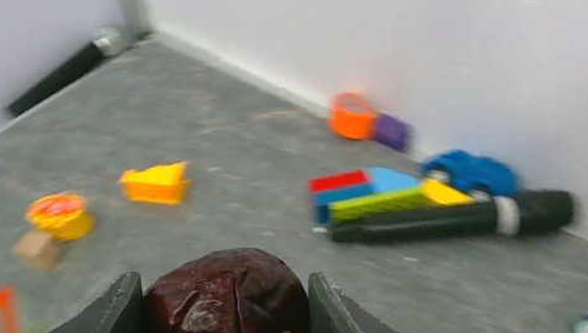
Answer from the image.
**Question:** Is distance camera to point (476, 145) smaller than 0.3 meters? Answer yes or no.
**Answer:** no

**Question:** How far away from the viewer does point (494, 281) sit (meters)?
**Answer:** Roughly 0.526 meters.

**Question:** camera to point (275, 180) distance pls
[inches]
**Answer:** 25.0 inches, roughly.

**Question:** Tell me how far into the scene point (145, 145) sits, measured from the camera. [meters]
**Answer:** About 0.695 meters from the camera.

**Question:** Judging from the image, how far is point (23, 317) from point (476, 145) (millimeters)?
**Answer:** Close to 519 millimeters.

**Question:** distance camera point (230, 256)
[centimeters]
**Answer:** Estimated at 14.3 centimeters.

